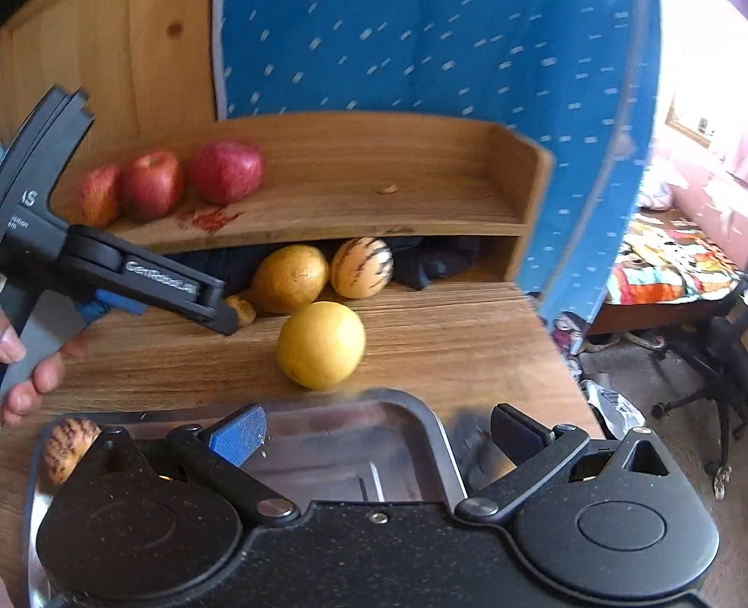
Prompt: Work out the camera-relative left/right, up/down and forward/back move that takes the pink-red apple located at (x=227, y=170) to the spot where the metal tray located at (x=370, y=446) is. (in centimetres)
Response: Right: 12.3 cm, down: 20.8 cm, back: 4.6 cm.

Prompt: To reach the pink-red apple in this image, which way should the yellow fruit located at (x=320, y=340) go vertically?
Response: Up.

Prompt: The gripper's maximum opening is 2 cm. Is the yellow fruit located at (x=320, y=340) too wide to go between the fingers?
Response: Yes.

